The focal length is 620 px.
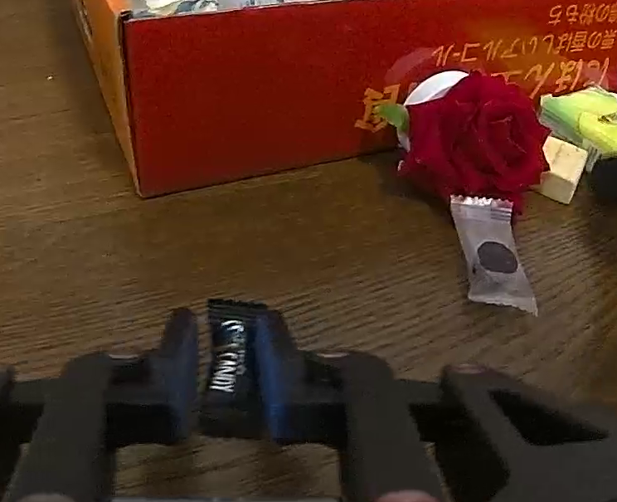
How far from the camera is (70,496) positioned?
0.203 ft

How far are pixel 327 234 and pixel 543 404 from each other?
136mm

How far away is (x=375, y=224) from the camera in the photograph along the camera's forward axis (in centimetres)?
22.4

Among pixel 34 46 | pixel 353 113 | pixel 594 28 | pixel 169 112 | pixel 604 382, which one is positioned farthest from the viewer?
pixel 34 46

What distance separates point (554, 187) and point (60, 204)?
19.5cm

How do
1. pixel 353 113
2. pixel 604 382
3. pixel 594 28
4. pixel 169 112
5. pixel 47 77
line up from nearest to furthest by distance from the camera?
pixel 604 382 < pixel 169 112 < pixel 353 113 < pixel 594 28 < pixel 47 77

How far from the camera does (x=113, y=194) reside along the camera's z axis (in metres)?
0.22

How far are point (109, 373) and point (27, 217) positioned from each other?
139 mm

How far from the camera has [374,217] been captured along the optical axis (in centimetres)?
22.6

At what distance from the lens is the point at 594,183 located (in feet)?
0.78

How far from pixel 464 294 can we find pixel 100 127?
16.8 cm

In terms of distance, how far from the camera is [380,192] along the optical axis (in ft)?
0.78

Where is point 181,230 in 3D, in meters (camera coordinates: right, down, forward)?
(-0.044, -0.007, 0.213)

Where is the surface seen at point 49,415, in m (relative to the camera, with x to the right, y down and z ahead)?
(-0.035, 0.023, 0.078)

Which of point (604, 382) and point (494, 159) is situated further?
point (494, 159)

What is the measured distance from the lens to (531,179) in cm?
22.2

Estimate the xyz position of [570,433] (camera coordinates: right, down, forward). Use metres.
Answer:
(0.039, 0.027, 0.083)

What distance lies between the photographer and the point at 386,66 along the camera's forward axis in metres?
0.23

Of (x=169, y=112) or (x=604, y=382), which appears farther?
(x=169, y=112)

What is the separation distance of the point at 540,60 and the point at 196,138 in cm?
16.2

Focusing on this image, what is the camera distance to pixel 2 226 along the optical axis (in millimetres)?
205

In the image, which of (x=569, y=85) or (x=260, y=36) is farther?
(x=569, y=85)

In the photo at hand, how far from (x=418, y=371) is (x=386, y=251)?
52 mm
